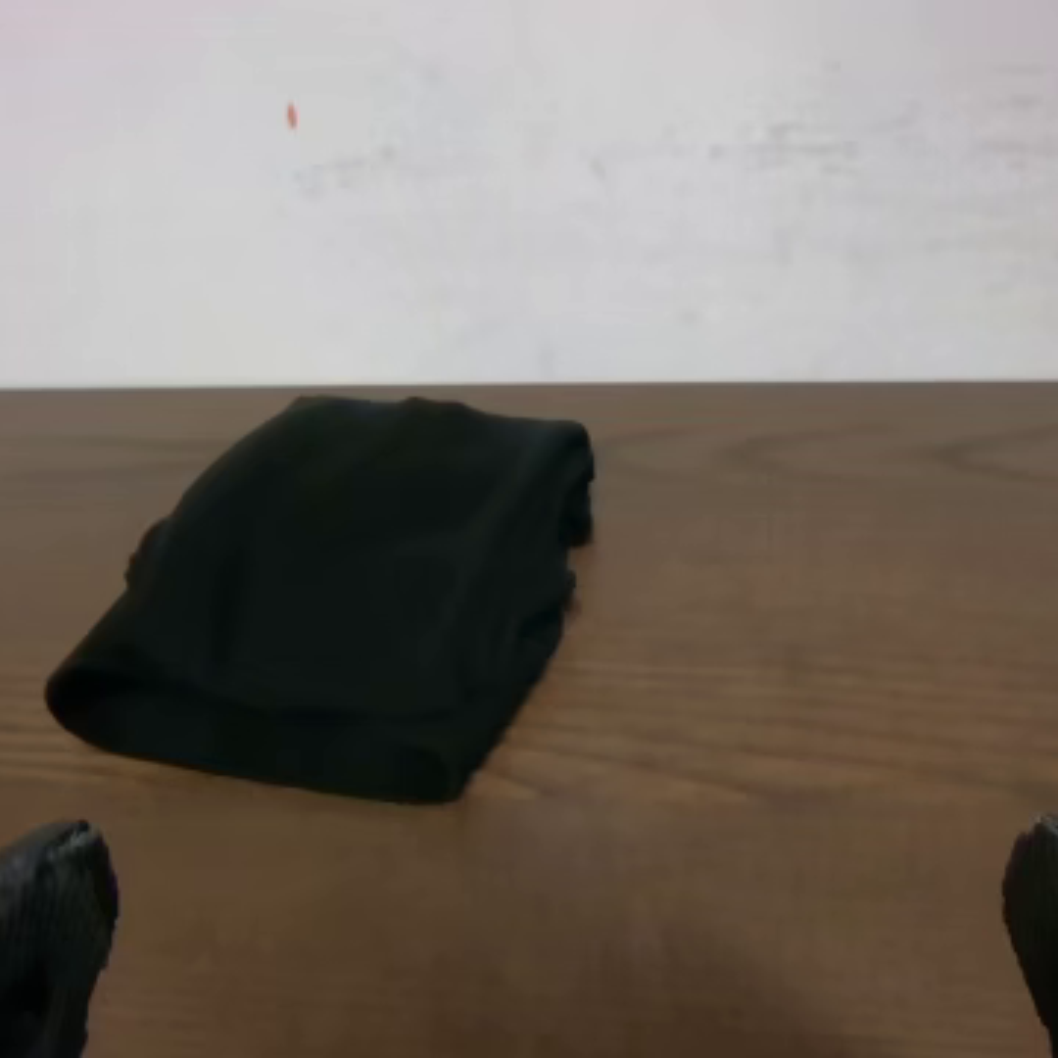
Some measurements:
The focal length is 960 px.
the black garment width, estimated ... 6.6 in
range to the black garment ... 13.2 in
